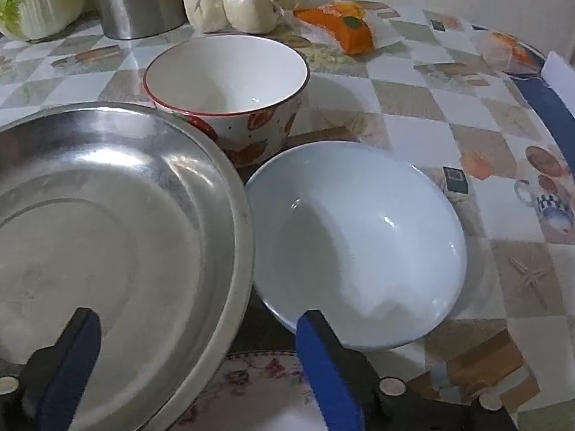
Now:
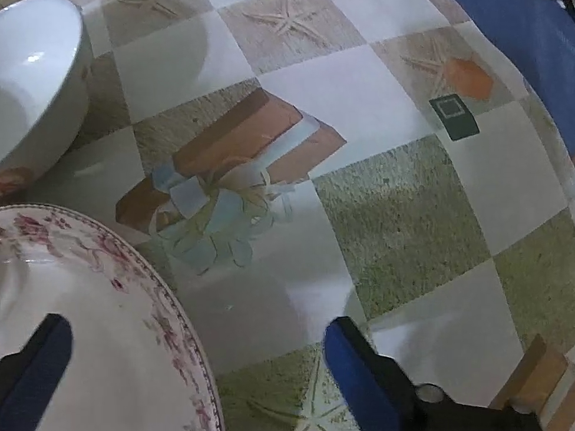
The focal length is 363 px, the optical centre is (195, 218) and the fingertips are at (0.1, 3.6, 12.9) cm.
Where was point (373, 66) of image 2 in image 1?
[564, 334]
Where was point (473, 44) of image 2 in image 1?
out of view
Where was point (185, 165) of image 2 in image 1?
[453, 374]
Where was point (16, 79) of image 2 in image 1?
[346, 226]
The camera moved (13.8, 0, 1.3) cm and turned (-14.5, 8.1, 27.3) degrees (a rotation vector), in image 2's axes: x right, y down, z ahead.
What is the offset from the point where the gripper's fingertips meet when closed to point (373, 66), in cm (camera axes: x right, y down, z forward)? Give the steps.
Same point in image 1: (564, 334)
Lens distortion: too large to triangulate
Depth ≈ 15.6 cm
Right of the camera ≈ 9.0 cm
Down from the camera ≈ -7.7 cm
Offset = (right, down, depth) - fingertips = (9.0, -7.7, 15.6) - (0.1, 3.6, 12.9) = (8.9, -11.3, 2.7) cm
Between the fingers? no
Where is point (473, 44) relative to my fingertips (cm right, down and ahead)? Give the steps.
Same point in image 1: out of view, so can't triangulate
Depth ≈ 14.6 cm
Right of the camera ≈ 16.2 cm
Down from the camera ≈ -10.1 cm
Offset = (right, down, depth) - fingertips = (16.2, -10.1, 14.6) - (0.1, 3.6, 12.9) = (16.1, -13.7, 1.7) cm
Between the fingers? no
